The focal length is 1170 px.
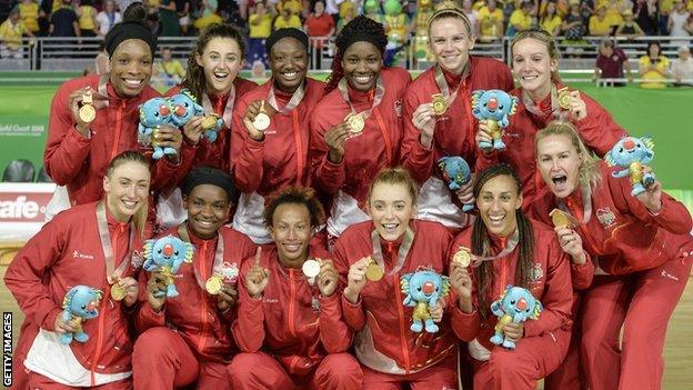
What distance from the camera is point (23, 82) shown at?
48.8 feet

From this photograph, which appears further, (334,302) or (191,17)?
(191,17)

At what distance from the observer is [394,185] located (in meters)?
5.29

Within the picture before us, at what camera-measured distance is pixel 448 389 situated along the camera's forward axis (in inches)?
216

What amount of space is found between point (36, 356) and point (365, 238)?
63.7 inches

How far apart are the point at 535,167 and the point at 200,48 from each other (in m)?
1.74

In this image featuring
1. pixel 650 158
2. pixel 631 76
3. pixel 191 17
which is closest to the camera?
pixel 650 158

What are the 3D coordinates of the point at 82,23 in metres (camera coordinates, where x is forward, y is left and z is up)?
(16.38, 3.69, 2.39)

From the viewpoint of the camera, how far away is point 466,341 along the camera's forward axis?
5.47 meters

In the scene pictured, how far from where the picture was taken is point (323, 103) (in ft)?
18.7

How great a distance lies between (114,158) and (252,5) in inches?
459

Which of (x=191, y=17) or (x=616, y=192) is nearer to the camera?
(x=616, y=192)

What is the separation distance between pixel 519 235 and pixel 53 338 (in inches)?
85.8

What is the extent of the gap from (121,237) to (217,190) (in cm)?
49

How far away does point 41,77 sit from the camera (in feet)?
49.3

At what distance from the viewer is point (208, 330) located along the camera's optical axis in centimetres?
551

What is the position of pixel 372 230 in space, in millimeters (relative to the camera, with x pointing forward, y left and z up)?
(5445, -121, -165)

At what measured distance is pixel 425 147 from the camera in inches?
217

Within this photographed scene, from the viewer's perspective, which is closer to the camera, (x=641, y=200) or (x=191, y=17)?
(x=641, y=200)

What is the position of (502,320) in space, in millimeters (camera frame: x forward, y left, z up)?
(5098, -680, -547)

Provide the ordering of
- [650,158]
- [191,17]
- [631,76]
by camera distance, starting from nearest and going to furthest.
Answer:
[650,158], [631,76], [191,17]

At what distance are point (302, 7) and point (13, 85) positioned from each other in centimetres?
400

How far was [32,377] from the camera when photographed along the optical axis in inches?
212
